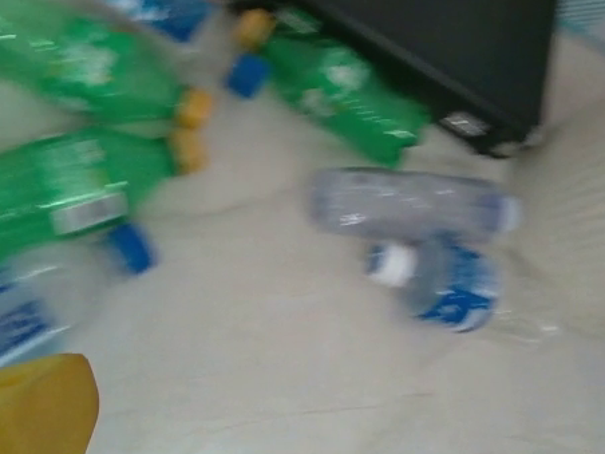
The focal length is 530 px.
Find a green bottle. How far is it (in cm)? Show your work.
Position in the image: (62, 185)
Opposite edges: (50, 137), (72, 234)
Size in pixels = √((72 − 50)² + (234 − 137)²) = 99 px
Physical size ≈ 5.4 cm
Depth = focal length × physical size / size in pixels = 530 × 5.4 / 99 = 28.9 cm
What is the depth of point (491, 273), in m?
0.390
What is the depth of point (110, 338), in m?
0.322
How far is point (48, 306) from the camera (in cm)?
26.6
